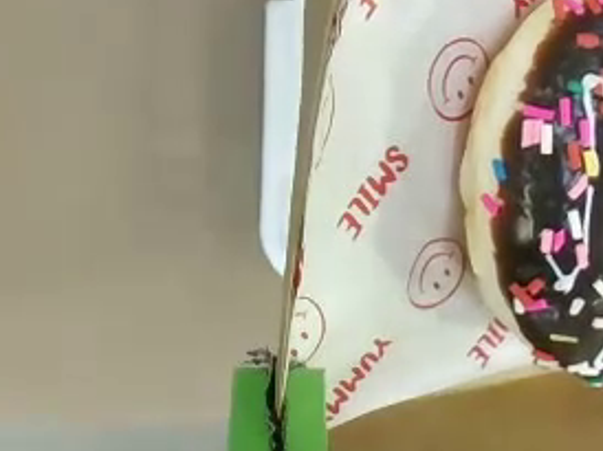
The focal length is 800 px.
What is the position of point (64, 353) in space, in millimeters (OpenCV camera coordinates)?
(-163, 89, 532)

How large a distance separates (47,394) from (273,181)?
0.235 m

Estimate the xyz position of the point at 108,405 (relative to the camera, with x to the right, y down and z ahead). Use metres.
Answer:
(-0.137, 0.131, 0.553)

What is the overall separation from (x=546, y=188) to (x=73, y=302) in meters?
0.405

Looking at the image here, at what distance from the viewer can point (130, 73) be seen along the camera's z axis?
459 millimetres

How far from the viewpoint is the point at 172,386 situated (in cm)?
55.1

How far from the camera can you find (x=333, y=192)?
17.5 centimetres

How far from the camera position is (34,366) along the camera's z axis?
0.533 metres

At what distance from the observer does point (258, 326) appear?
539mm

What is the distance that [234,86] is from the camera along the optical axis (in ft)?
1.538

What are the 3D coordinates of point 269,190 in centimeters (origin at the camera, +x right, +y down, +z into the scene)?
(-1.9, -2.1, 47.0)

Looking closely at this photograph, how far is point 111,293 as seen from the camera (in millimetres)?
516

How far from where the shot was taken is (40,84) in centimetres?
45.4

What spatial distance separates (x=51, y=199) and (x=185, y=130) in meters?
0.096

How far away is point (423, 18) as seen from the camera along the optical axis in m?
0.171

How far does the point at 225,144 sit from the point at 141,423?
0.725 feet
